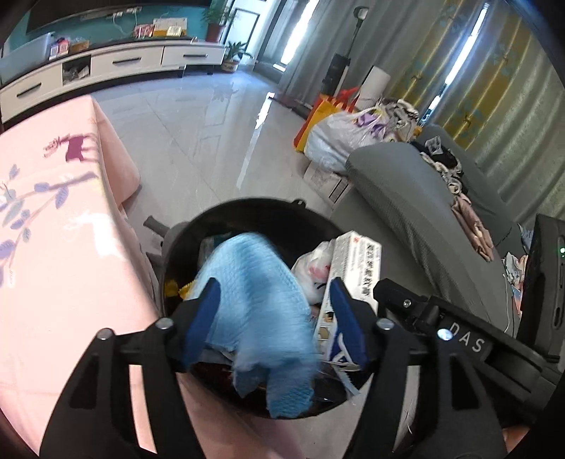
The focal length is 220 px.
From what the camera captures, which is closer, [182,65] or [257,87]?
[182,65]

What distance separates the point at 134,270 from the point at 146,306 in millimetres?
35

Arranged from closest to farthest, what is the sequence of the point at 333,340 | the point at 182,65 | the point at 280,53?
the point at 333,340
the point at 182,65
the point at 280,53

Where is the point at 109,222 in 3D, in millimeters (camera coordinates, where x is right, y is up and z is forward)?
(-151, 5, 157)

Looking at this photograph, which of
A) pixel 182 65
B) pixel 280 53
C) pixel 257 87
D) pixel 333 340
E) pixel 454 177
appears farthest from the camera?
pixel 280 53

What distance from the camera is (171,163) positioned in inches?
30.94

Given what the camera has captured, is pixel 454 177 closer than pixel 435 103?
Yes

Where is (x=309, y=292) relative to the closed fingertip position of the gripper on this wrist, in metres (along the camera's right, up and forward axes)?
(0.038, -0.034, 0.092)

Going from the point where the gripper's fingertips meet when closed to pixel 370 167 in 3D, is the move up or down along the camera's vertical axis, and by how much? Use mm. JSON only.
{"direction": "up", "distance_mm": 196}

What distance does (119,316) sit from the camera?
119mm

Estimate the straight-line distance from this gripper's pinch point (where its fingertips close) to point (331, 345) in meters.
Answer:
0.08

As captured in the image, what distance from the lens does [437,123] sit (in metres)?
1.07

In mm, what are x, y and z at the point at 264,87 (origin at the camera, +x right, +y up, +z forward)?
(-94, 1370, 1809)

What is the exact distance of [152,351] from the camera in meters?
0.06

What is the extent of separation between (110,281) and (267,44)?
9.194ft

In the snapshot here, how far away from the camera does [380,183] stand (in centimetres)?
50.8

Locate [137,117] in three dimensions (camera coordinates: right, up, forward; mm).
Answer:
(-752, 603, 907)

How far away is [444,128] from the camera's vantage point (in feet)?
3.54

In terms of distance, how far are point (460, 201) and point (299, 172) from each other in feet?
2.44

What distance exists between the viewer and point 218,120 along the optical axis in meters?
1.12

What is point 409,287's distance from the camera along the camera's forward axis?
0.57m

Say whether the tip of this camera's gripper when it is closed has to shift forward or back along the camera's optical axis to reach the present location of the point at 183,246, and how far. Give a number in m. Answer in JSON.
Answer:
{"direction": "forward", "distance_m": 0.044}

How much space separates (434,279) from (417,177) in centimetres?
31.4

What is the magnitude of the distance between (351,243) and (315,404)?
6.00 inches

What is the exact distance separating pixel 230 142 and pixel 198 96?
24.87 inches

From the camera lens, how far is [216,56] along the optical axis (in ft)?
4.83

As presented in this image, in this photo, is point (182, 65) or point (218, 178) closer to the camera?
point (218, 178)
